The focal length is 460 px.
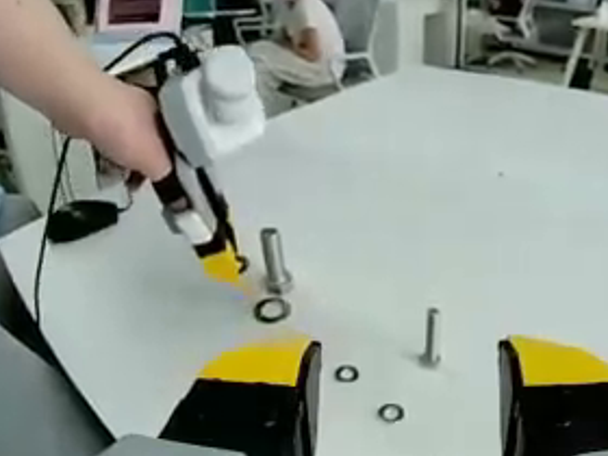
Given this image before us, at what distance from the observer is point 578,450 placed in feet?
0.192

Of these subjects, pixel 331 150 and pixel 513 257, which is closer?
pixel 513 257

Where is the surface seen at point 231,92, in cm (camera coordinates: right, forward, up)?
(-5.0, 29.2, 8.7)

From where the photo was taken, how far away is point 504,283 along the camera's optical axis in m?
0.428

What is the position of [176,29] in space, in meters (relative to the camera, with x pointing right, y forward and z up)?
(-0.242, 0.753, 0.342)

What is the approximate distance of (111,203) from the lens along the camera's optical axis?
610 mm

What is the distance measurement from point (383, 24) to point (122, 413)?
11.640 ft

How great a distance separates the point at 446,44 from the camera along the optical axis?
3.772 m

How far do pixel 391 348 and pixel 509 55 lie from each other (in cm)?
467.2

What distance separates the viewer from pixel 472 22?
388.3 centimetres

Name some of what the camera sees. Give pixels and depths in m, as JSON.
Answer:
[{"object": "smaller upright bolt", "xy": [431, 335], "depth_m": 0.340}]

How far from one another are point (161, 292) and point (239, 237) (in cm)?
12.5

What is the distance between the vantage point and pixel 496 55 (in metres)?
4.159

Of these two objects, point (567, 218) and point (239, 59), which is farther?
point (567, 218)

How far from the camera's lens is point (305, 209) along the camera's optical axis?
59.7 centimetres

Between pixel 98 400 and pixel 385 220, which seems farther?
pixel 385 220

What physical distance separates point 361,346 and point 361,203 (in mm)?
251

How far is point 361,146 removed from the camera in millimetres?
763
